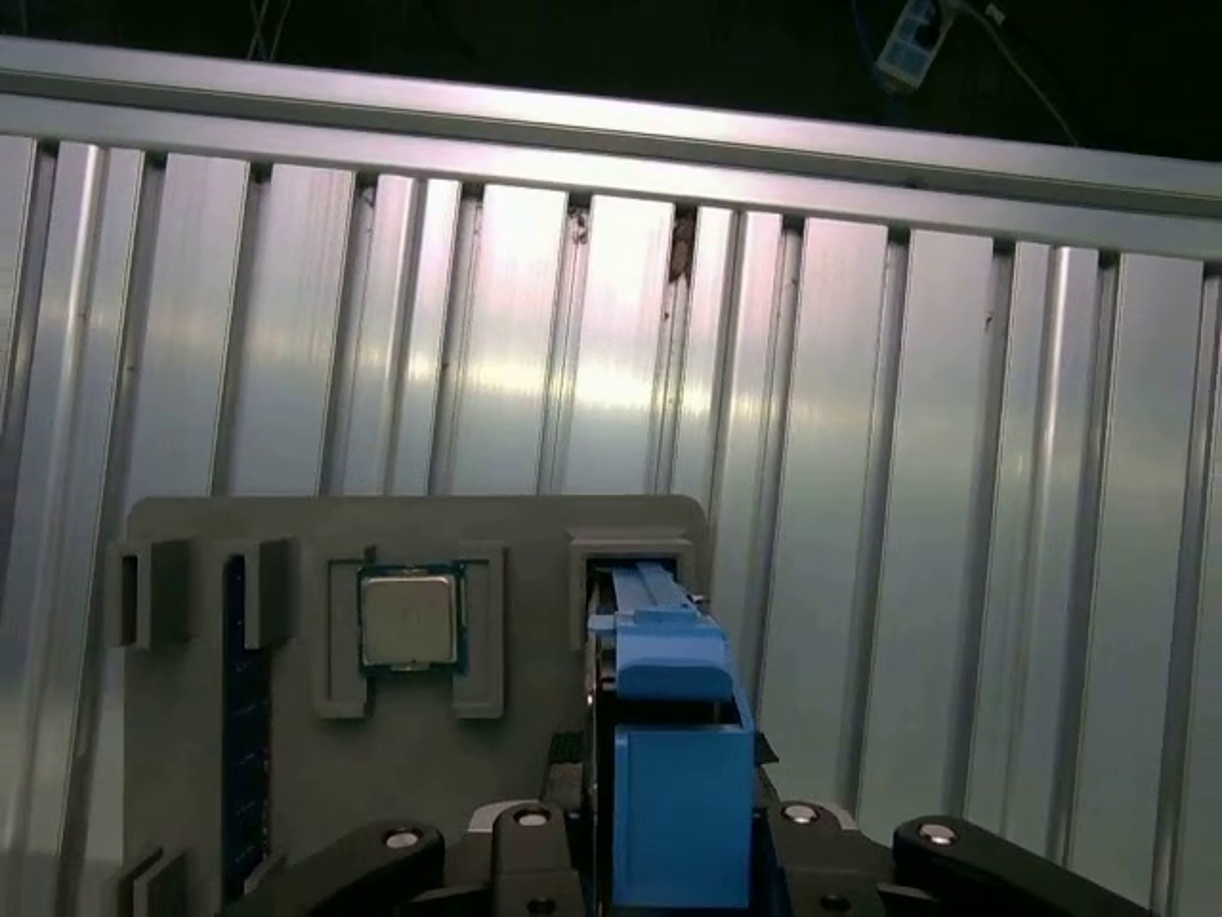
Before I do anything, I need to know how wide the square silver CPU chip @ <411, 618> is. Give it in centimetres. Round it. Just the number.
3

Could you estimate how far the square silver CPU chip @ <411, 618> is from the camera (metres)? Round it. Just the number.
0.26

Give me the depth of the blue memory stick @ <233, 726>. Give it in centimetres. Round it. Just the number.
25

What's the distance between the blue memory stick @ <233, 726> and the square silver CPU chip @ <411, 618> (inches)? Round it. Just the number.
3

